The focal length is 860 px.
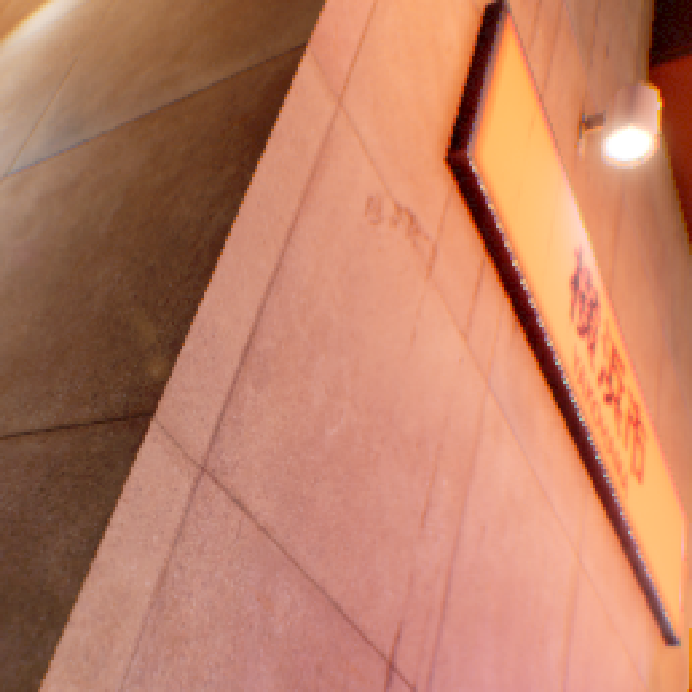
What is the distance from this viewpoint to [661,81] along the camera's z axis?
27.1 feet

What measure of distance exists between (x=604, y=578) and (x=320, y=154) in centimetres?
358

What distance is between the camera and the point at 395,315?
3.24 metres

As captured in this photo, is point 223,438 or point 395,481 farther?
point 395,481

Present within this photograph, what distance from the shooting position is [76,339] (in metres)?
2.40

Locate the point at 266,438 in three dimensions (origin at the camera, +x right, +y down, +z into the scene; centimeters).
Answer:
(-23, 27, 238)

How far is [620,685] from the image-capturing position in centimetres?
544

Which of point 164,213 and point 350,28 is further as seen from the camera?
point 350,28

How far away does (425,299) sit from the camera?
11.5ft

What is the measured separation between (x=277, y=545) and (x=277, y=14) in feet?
6.27

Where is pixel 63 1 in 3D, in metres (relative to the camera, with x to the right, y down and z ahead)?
(-1.64, -1.93, 5.06)

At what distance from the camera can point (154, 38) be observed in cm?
378

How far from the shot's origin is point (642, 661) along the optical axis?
5997 mm

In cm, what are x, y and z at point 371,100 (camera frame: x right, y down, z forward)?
(6, -84, 330)

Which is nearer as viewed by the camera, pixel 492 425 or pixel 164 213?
pixel 164 213

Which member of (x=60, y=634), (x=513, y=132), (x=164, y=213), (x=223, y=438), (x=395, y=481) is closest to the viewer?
(x=60, y=634)

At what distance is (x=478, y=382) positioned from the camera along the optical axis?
390cm

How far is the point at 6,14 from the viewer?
18.6 ft

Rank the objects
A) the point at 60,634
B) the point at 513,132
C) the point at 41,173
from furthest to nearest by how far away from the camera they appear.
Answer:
the point at 513,132 → the point at 41,173 → the point at 60,634

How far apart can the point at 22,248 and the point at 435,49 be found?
1.93 metres

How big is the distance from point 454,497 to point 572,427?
165cm

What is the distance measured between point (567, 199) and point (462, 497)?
219 cm

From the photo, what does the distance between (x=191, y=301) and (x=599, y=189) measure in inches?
182
